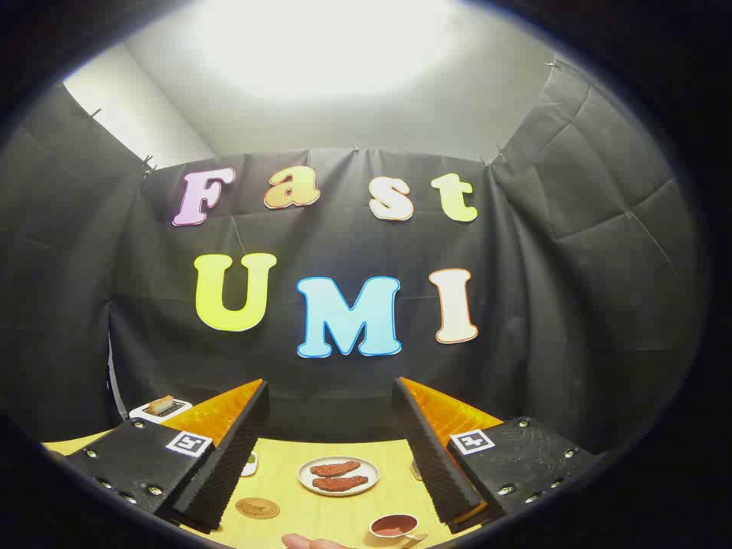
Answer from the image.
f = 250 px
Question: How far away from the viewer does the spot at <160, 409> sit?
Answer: 39.8 centimeters

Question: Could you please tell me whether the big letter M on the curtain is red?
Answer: No, it's blue.

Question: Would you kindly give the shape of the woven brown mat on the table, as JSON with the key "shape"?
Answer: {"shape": "round"}

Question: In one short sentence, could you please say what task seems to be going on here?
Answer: A two-jawed gripper seems to be getting ready to handle food or dishes on a table.

